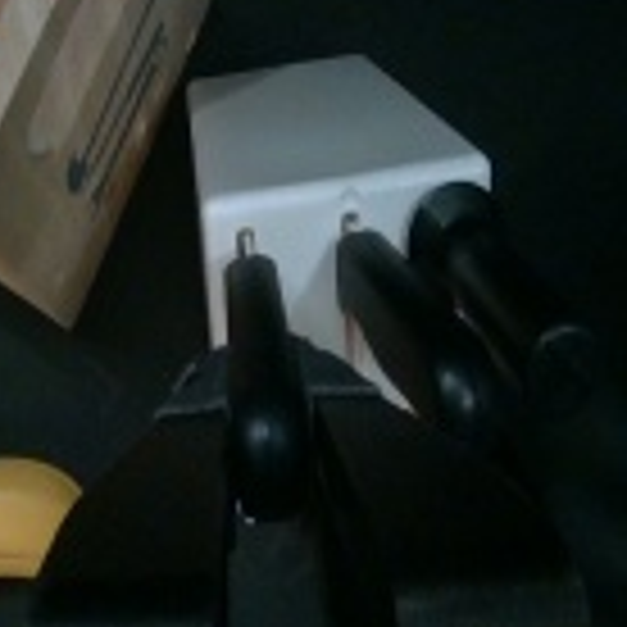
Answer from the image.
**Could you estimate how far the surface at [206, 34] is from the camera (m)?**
About 0.312 m from the camera.

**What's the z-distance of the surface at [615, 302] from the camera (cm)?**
That's 31.4 cm.

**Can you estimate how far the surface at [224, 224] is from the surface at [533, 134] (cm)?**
The distance is about 18.2 cm.

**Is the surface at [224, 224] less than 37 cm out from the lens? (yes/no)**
Yes.

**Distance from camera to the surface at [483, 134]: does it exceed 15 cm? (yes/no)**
Yes.

